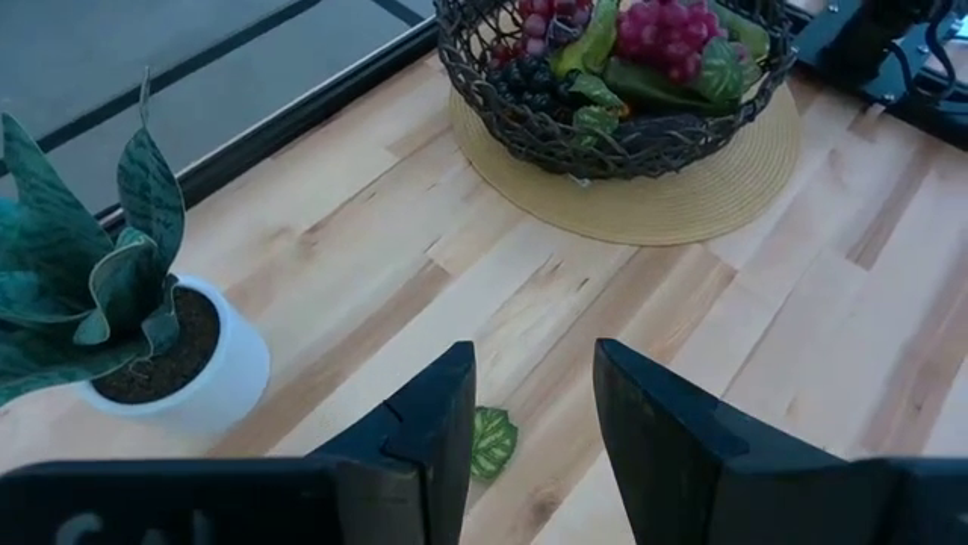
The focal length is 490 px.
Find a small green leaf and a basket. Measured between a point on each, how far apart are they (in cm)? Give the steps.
Small green leaf: pixel (590, 85), depth ≈ 40.3 cm
Basket: pixel (657, 143), depth ≈ 38.0 cm
Difference across the image ≈ 7.1 cm
Depth difference = 40.3 - 38.0 = 2.3 cm
Total distance = √(difference across the image² + depth difference²) = √(7.1² + 2.3²) = 7.5 cm
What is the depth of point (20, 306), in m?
0.220
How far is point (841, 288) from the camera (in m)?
0.427
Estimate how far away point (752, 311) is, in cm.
41.3
